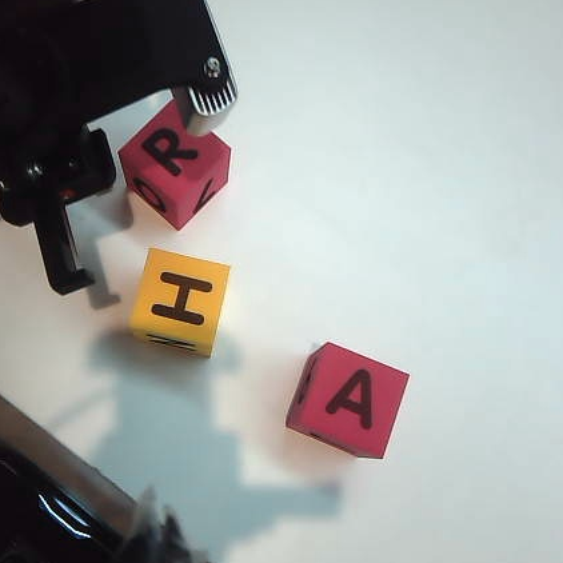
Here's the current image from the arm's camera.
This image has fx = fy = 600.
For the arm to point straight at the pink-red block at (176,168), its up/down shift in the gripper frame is 4.8cm down.
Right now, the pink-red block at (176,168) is 30.1cm from the gripper tips.
